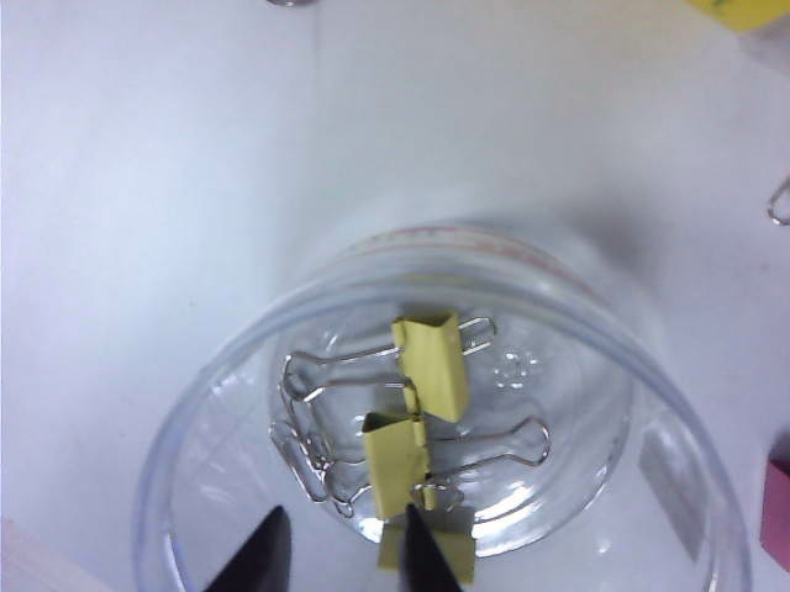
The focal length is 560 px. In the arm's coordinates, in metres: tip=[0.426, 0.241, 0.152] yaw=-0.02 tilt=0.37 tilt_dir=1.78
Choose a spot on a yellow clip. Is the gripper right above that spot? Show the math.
Yellow clip: at (428, 342)
Spot straight below the gripper: (392, 388)
Offset right in the image ≈ 0.011 m
Offset up in the image ≈ 0.017 m
Image right, in the arm's axes = (cos(yaw), sin(yaw)) = (cos(-0.02), sin(-0.02)) = (1.000, -0.020)
Image up, in the arm's axes = (-sin(yaw), cos(yaw)) = (0.020, 1.000)
Move = offset right · image right + offset up · image up = 0.011 · (1.000, -0.020) + 0.017 · (0.020, 1.000) = (0.011, 0.017) m
New position = tip + move = (0.426, 0.241) + (0.011, 0.017) = (0.437, 0.258) m
Distance to move = √(0.011² + 0.017²) = 0.02025 m
Lined up (within 0.02 m)? 0.02025 ≥ 0.02, so no
